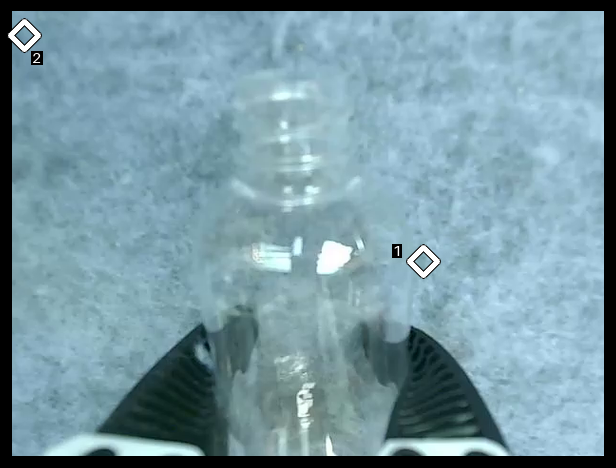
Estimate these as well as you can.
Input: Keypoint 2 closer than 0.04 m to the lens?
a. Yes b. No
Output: b
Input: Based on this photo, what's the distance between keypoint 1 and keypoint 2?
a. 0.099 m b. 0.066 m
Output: a
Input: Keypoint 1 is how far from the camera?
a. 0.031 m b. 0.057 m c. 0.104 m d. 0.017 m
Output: c
